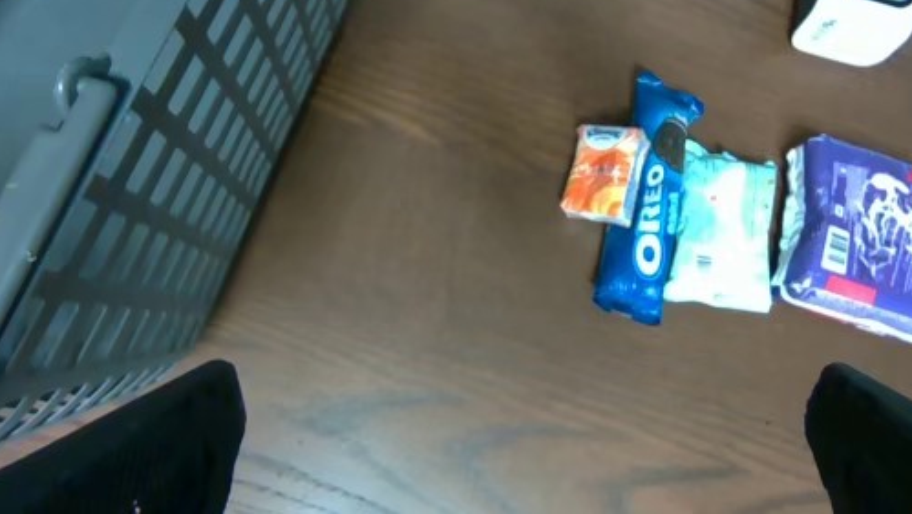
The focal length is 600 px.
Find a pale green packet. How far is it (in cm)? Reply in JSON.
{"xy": [730, 185], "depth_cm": 45.4}
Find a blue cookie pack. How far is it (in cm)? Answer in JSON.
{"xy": [640, 246], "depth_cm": 43.8}
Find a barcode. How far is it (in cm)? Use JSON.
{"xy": [836, 255], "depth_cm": 42.5}
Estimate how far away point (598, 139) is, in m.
0.46
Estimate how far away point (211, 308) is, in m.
0.40
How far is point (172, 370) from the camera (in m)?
0.41
